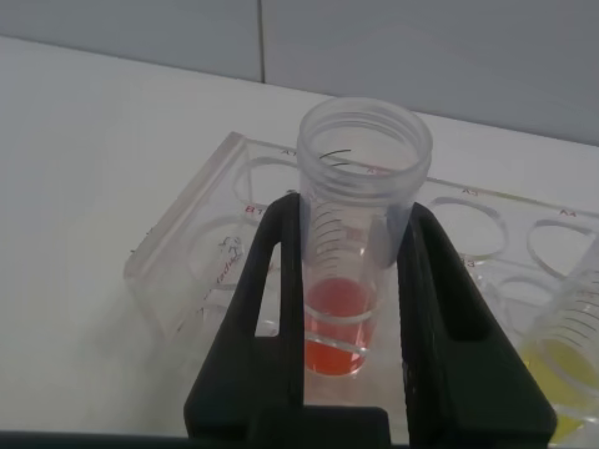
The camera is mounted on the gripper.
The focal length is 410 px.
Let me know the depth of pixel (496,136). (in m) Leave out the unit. 0.310
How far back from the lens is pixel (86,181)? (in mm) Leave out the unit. 277
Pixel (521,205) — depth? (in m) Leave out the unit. 0.255
